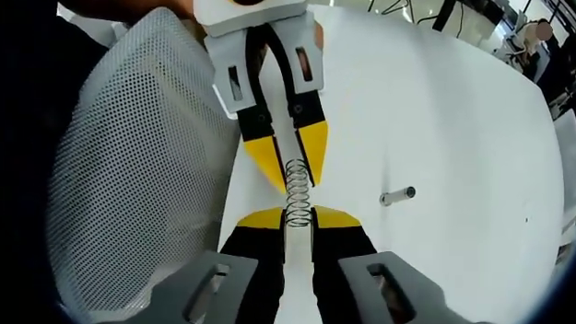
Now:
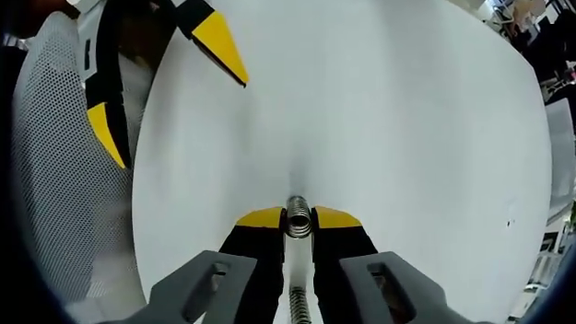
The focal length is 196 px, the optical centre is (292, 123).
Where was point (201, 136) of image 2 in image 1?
hidden
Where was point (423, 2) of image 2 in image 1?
[449, 48]
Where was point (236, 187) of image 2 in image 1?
[340, 188]
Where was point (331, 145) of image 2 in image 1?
[402, 156]
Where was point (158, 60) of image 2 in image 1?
hidden
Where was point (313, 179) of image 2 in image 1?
[393, 179]
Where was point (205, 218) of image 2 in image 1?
hidden
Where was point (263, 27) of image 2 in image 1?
[343, 69]
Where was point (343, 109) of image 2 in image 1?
[407, 132]
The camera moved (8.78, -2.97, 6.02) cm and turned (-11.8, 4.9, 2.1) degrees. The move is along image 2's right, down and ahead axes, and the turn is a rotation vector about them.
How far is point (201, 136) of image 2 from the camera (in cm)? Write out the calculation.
In image 1: hidden, so can't triangulate
Depth by eye: about 17.5 cm
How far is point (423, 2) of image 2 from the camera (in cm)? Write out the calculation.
In image 1: (449, 48)
Lens distortion: too large to triangulate
Depth by eye: about 26.4 cm
